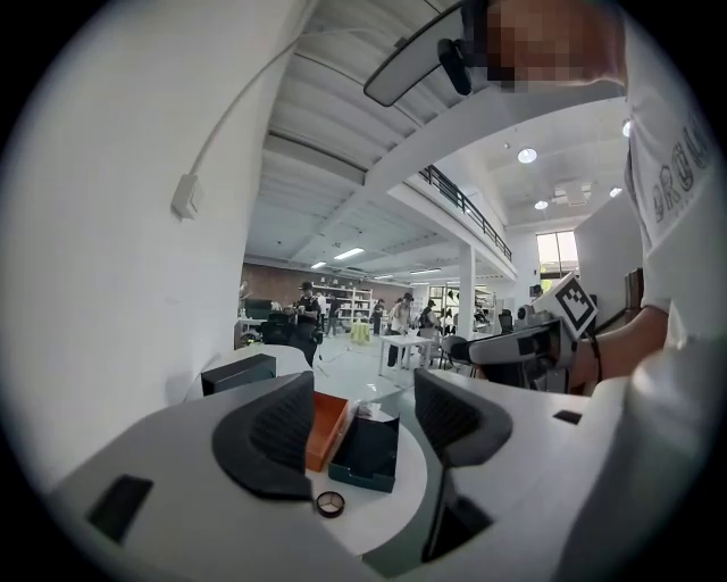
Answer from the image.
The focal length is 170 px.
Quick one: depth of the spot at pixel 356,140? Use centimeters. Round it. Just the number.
129
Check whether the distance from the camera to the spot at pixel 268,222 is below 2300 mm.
No.
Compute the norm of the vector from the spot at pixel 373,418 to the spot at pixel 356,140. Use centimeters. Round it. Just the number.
198
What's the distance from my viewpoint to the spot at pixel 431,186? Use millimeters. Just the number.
2109
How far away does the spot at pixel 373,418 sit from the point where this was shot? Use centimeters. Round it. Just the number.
47
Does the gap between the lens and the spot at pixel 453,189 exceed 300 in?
No.
